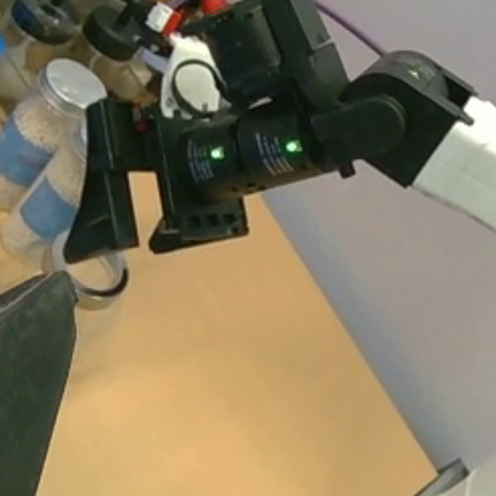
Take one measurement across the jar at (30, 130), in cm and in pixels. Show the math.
Actual size ≈ 4.9 cm
Opposite edges: (11, 115), (55, 151)
Size in pixels = √((55 − 11)² + (151 − 115)²) = 57 px
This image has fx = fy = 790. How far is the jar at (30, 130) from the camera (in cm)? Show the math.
Distance = focal length × actual size / size in pixels = 790 × 4.9 / 57 = 67.9 cm
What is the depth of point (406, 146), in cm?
45.3
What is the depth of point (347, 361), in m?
0.918
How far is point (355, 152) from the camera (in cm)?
45.4
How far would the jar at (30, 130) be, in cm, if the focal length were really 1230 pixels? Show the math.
Distance = focal length × actual size / size in pixels = 1230 × 4.9 / 57 = 105.7 cm
